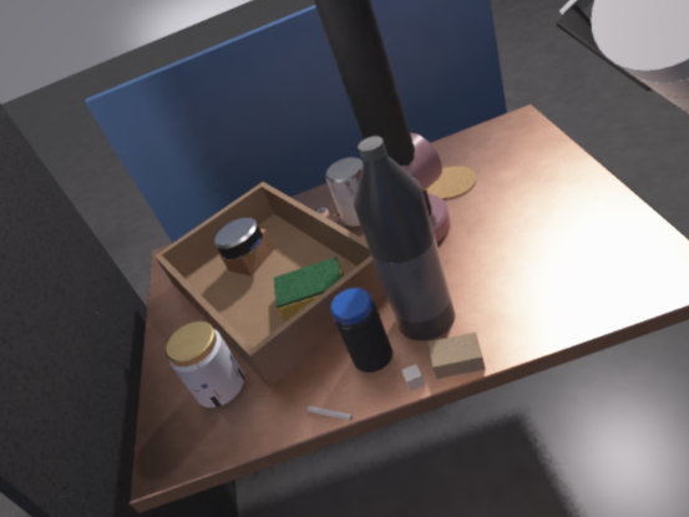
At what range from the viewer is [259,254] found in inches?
43.96

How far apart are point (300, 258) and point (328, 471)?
662 millimetres

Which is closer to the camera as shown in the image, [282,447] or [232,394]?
[282,447]

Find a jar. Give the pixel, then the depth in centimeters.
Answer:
[204,364], 84.1 centimeters

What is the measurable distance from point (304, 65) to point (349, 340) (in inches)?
28.06

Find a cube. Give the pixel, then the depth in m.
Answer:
(413,378), 0.811 m

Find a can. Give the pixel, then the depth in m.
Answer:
[238,238], 1.049 m

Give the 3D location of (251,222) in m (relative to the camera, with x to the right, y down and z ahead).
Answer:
(-0.169, -0.065, 1.077)

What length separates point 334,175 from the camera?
3.534 feet

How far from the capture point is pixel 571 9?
59.6 centimetres

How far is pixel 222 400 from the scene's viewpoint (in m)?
0.888

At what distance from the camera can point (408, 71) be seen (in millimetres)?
1350

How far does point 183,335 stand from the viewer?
86.9cm

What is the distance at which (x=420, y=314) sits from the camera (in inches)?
33.27

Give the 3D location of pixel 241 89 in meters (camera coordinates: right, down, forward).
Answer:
(-0.225, -0.367, 1.293)

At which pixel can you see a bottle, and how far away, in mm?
[403, 244], 764 mm

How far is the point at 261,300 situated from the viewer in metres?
1.049

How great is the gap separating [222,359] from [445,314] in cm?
32.5

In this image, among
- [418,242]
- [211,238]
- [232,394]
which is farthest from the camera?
[211,238]

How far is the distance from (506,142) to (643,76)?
76.2 centimetres
